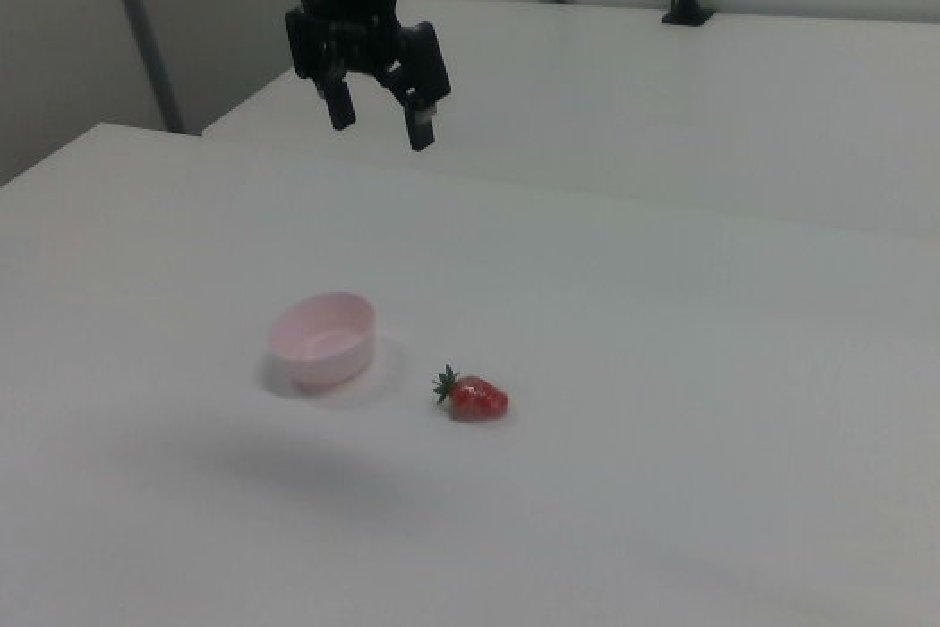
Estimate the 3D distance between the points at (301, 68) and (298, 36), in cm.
3.0
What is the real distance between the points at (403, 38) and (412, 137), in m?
0.088
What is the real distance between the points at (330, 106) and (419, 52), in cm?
13.1
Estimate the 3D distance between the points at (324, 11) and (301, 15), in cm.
7.9
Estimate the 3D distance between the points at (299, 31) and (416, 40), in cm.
12.6
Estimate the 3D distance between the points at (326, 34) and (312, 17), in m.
0.043
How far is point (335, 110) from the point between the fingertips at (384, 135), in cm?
4.8
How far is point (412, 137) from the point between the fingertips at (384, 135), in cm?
5.0
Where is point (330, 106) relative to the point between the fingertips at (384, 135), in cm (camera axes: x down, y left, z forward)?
-2.5, 4.6, 0.6
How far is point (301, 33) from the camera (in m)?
0.882
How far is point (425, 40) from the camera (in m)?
0.819
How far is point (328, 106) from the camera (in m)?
0.913
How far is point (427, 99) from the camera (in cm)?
82.8
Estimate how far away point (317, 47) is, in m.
0.904
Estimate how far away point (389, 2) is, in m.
0.824
